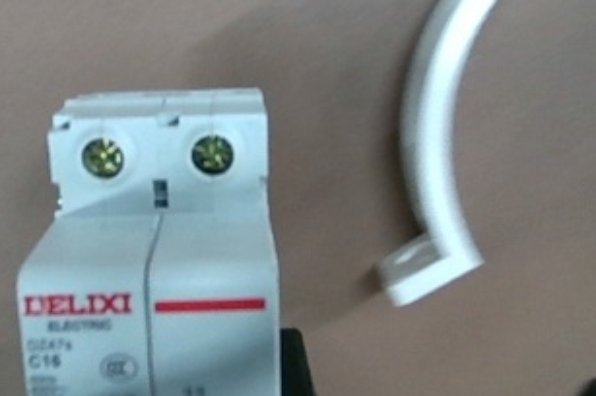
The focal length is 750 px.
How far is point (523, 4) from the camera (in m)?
0.186
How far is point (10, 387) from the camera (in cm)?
20.4
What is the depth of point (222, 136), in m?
0.128
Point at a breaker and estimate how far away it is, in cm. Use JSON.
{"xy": [150, 319], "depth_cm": 10.8}
